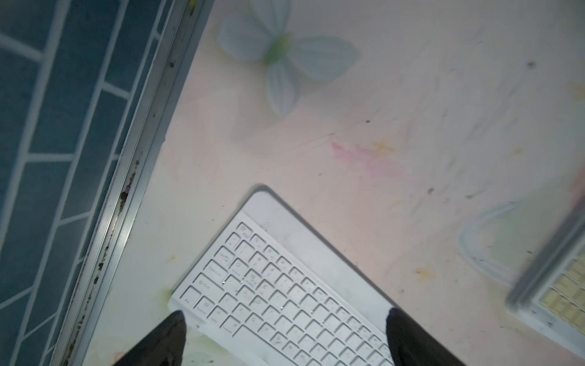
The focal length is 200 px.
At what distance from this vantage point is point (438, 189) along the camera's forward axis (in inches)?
7.93

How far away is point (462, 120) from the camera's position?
19.0cm

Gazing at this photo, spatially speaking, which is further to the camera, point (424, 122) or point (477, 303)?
point (477, 303)

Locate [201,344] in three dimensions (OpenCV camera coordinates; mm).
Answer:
(-91, 150, 219)

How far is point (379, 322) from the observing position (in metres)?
0.23

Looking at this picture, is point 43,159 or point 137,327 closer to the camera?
point 43,159

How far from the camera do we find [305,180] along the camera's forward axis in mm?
192

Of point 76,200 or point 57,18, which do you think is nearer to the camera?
point 57,18

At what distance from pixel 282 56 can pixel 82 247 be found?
0.27 meters

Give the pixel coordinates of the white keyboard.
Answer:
(279, 272)

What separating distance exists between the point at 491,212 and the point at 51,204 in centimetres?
42.4

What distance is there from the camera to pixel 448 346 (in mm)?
237

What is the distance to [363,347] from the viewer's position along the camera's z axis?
23.1cm

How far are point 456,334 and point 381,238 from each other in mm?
150

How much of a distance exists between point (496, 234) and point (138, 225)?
35.9 centimetres

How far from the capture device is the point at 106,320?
21.0 centimetres

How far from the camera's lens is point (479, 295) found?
0.23 m

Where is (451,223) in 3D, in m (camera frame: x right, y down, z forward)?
(0.169, 0.027, 0.209)
